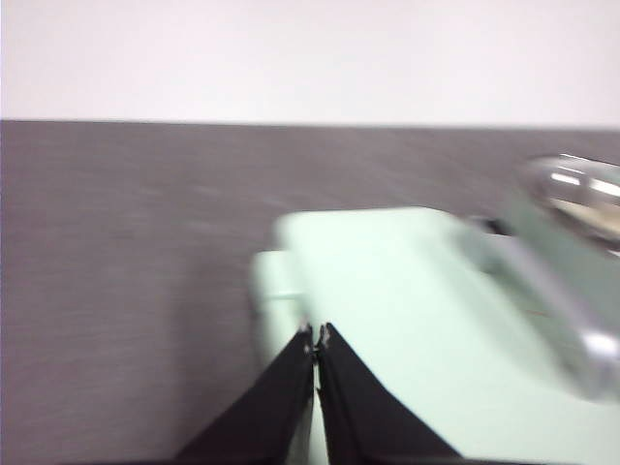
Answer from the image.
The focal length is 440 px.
Work out how far the spot at pixel x=357, y=37 is from the flat griddle lid @ x=387, y=310.
Answer: About 51.4 cm
Let me know the depth of the flat griddle lid @ x=387, y=310.
Answer: About 29.3 cm
Determine the distance from the spot at pixel x=223, y=236 to the spot at pixel x=315, y=346.
Answer: About 37.4 cm
I want to know how far the spot at pixel x=51, y=88 is from the spot at pixel x=149, y=262.
Answer: About 34.5 cm
depth from camera for the spot at pixel x=51, y=88
Answer: About 60.1 cm
Estimate the camera's range to the spot at pixel x=469, y=232.
Answer: About 33.6 cm
How much distance separates the camera from the spot at pixel x=229, y=94?
Answer: About 67.3 cm
Report the depth value at the spot at pixel x=223, y=236.
Answer: About 47.5 cm
